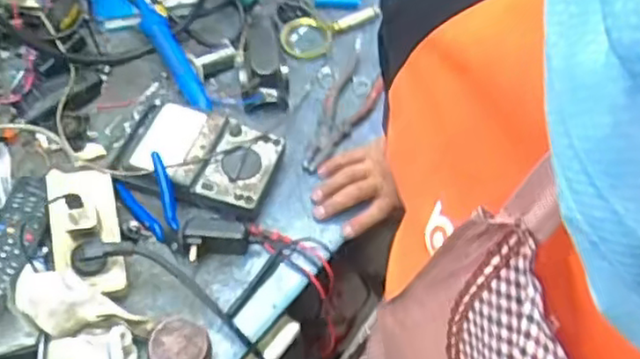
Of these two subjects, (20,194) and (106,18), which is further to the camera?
(106,18)

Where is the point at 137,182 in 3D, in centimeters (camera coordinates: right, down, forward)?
(-21.1, 0.4, 77.9)

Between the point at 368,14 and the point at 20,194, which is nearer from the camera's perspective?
the point at 20,194

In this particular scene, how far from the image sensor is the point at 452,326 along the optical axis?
30.6cm

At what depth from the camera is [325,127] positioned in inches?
34.84

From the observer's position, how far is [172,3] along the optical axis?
96.3 centimetres

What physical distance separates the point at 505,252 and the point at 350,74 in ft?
2.302

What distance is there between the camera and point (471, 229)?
10.69 inches

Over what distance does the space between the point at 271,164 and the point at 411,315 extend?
1.567ft

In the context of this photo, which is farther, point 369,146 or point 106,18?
point 106,18

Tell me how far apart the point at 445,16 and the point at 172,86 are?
2.173ft

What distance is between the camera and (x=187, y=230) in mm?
756

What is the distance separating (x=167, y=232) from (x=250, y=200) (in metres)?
0.104

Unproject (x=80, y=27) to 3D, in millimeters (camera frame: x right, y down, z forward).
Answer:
(-333, -211, 938)

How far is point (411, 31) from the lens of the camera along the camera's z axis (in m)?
0.304

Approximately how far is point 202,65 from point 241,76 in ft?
0.178

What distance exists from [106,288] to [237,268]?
5.71 inches

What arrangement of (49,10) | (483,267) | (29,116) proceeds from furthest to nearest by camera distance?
(49,10)
(29,116)
(483,267)

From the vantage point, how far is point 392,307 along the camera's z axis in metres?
0.363

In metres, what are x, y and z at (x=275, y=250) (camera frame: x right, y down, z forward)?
(-0.050, 0.081, 0.773)

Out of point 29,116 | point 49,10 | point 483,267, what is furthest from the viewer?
point 49,10

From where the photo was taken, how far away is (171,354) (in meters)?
0.655

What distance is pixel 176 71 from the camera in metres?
0.885
